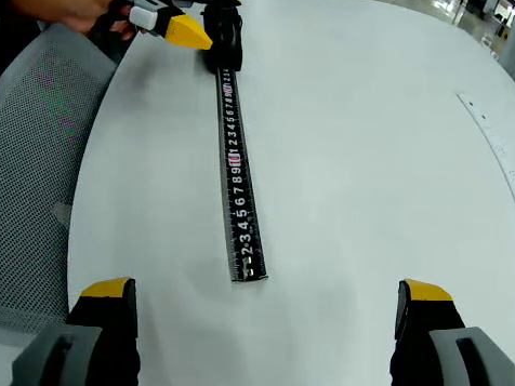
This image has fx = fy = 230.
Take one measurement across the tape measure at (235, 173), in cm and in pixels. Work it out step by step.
Real size ≈ 2.3 cm
Edges: (222, 176), (248, 172)
Size in the image = √((248 - 222)² + (176 - 172)²) = 26 px
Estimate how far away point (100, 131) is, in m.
0.228
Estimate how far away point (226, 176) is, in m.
0.191
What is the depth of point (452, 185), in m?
0.192
